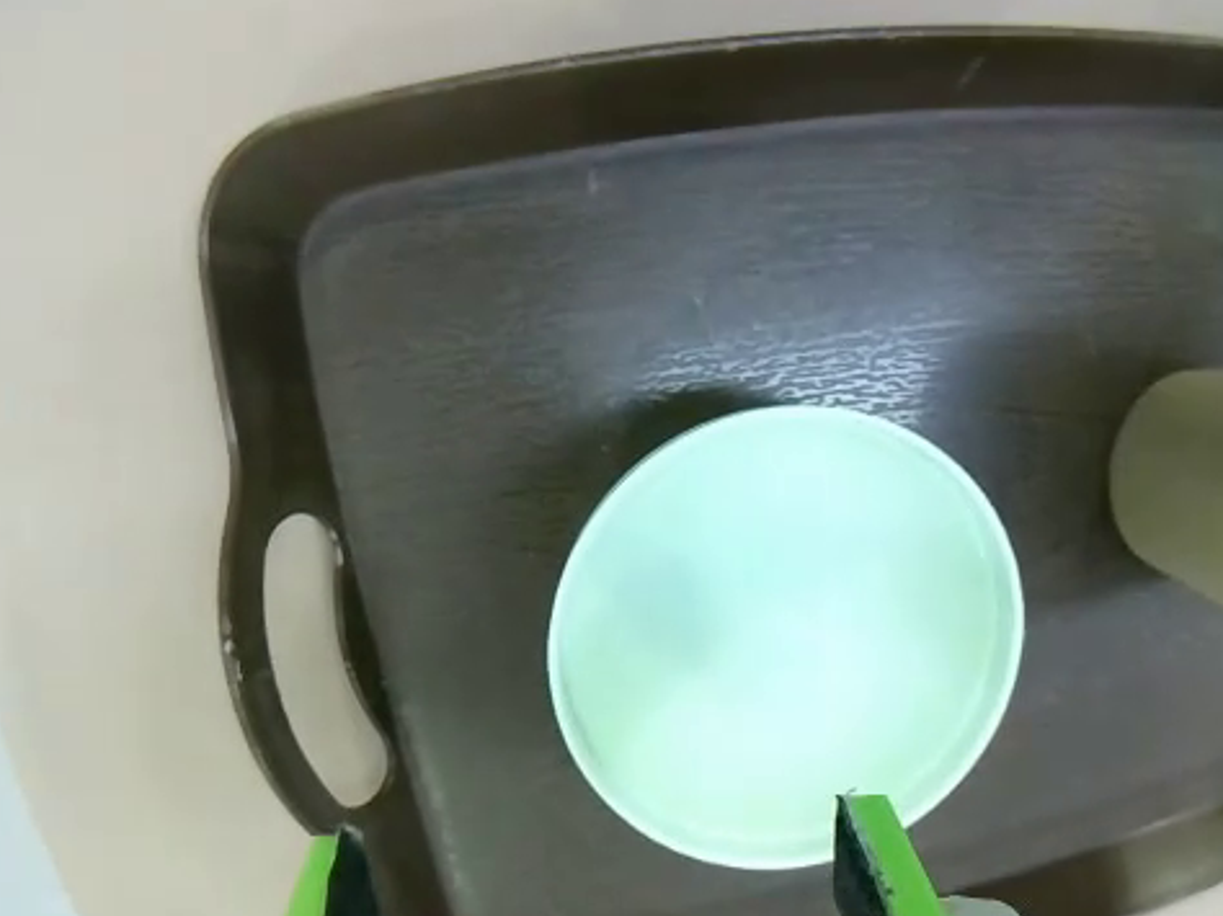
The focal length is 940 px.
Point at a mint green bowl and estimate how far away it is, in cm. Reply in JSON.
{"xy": [785, 636], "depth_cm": 26.1}
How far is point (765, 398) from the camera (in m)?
0.257
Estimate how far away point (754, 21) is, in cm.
23.9
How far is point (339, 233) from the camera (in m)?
0.235
